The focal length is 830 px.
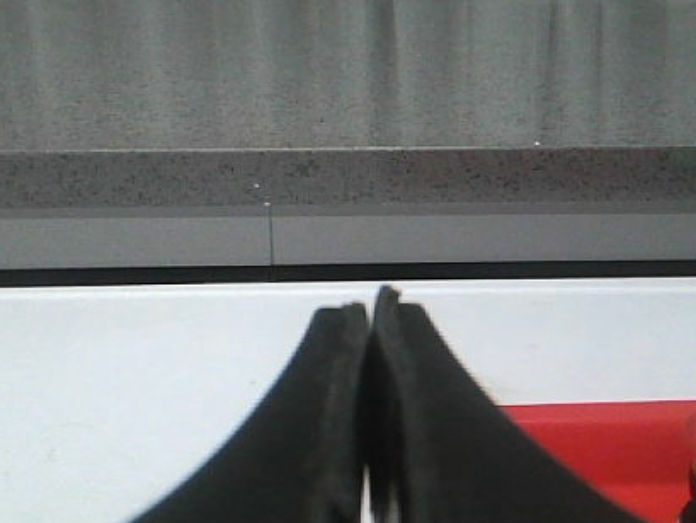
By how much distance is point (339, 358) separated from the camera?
0.343 feet

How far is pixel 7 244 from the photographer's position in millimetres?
579

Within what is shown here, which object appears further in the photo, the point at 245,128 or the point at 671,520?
the point at 245,128

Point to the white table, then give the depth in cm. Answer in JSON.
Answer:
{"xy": [28, 392], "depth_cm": 47.2}

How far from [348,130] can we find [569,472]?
50.2cm

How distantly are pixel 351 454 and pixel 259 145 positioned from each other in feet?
1.53

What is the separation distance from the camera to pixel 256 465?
0.263 feet

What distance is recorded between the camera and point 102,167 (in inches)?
21.26

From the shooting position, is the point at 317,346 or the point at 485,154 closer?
the point at 317,346

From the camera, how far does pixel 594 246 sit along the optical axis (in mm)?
580

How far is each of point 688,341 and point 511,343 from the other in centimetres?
10.7

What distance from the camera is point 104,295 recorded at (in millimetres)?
567

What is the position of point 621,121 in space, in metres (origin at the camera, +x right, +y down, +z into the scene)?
(0.193, -0.098, 0.578)

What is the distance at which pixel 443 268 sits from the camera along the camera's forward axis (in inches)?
23.31

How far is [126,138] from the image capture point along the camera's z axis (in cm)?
55.9

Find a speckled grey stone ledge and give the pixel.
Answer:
[366, 86]

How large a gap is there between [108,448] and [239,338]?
0.11 meters

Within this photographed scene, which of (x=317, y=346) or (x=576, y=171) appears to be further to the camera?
(x=576, y=171)

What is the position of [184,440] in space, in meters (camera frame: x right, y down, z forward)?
(-0.082, 0.089, 0.435)
